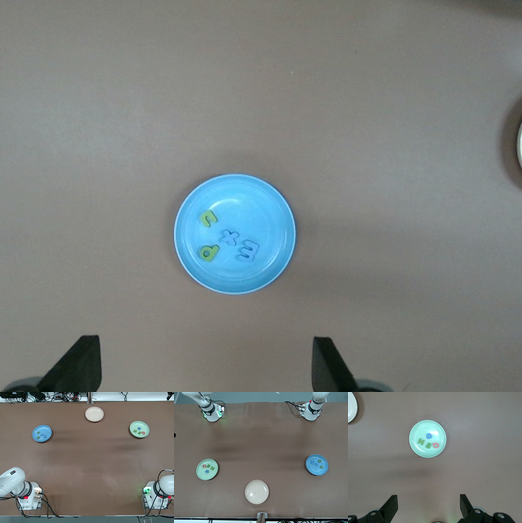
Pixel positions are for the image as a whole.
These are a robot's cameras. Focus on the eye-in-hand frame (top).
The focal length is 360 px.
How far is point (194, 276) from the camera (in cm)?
59.7
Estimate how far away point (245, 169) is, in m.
0.601
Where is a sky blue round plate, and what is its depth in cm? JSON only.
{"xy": [274, 260], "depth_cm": 61.0}
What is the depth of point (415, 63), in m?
0.586
